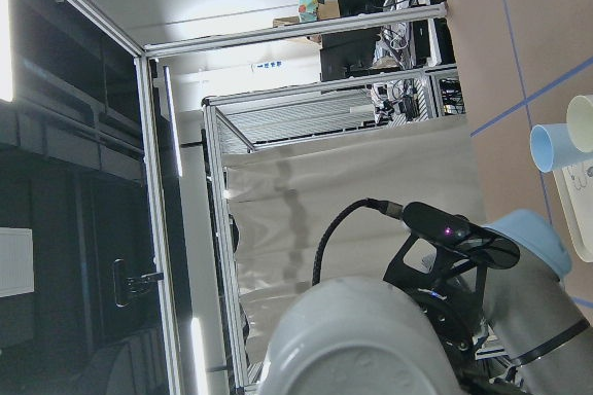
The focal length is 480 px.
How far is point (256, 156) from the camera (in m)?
1.966
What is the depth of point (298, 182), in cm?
195.1
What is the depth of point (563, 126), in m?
0.726
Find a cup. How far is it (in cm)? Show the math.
Position in the image: (554, 151)
Edge pixels: (556, 124), (568, 165)
Size in pixels = sqrt((568 - 556)**2 + (165 - 124)**2) = 43 px
True size ~ 6.4 cm
Depth = focal length * true size / size in pixels = 480 * 6.4 / 43 = 71.4 cm
